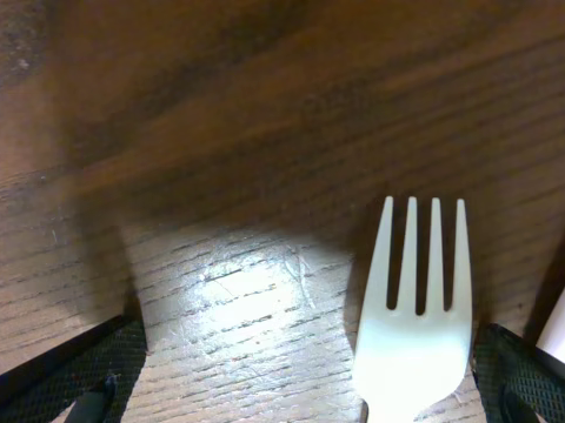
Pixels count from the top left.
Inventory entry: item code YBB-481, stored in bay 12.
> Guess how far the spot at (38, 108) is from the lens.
Roughly 8.0cm.
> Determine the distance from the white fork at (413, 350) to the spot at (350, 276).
They're about 2.3cm apart.
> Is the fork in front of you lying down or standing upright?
The fork is lying down on the surface.
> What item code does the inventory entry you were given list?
The item code listed is YBB-481.
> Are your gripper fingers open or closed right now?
My gripper is open, with its fingers spread wide apart.
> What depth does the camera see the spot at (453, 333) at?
Somewhere near 8.7cm.
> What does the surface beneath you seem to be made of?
Dark brown wood
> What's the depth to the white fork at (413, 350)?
Close to 8.8cm.
